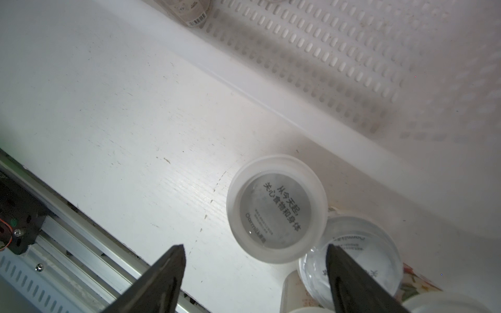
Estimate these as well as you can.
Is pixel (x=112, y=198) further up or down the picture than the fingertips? Up.
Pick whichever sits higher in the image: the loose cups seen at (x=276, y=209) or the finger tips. The loose cups seen at (x=276, y=209).
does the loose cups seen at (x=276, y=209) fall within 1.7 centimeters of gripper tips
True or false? False.
